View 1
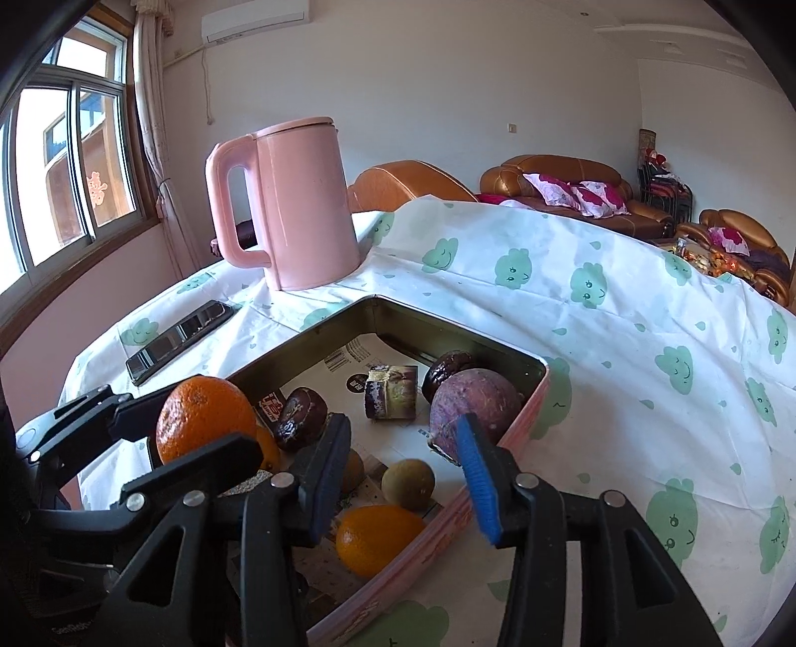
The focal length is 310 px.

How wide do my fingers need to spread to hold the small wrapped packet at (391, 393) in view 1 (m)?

Measured across, the small wrapped packet at (391, 393) in view 1 comes to 0.030 m.

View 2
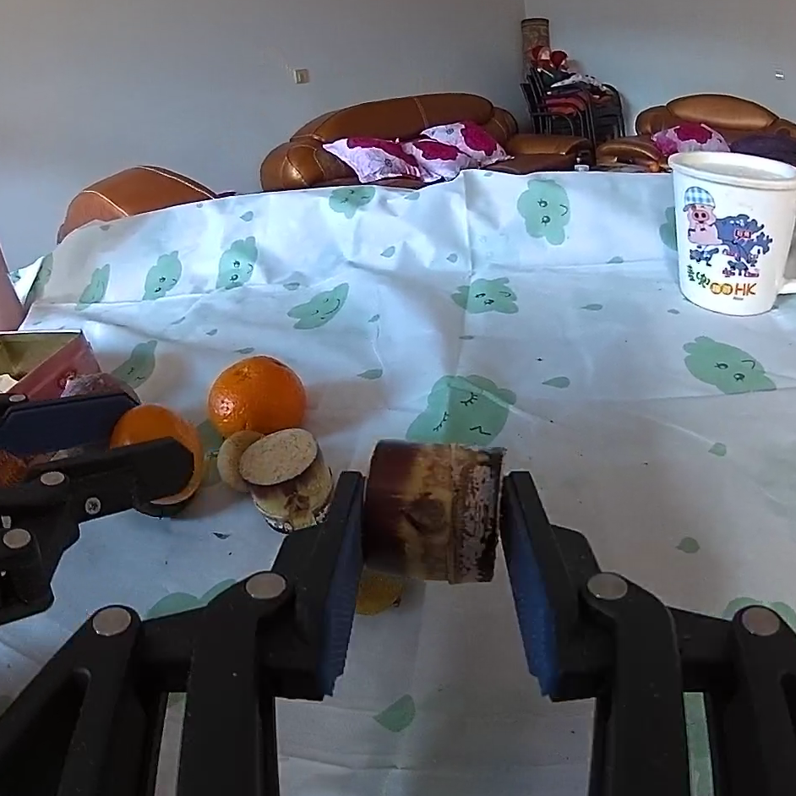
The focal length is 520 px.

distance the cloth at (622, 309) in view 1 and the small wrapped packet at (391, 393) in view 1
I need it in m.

From the cloth at (622, 309) in view 1 to the small wrapped packet at (391, 393) in view 1 it is 0.262 m.

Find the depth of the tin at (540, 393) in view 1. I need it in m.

Looking through the camera, the tin at (540, 393) in view 1 is about 0.142 m away.

